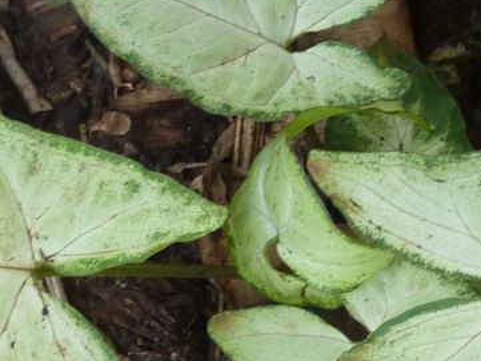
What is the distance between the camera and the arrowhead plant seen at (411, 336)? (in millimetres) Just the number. 203
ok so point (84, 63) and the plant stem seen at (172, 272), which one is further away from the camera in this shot point (84, 63)
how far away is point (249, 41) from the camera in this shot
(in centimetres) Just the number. 24
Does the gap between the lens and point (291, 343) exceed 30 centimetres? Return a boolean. False
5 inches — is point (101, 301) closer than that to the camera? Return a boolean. False
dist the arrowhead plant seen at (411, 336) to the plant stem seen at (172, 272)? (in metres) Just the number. 0.07
